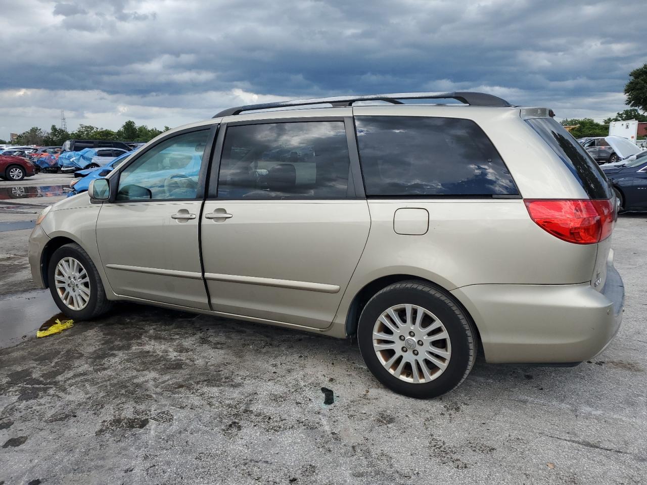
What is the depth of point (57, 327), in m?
4.555
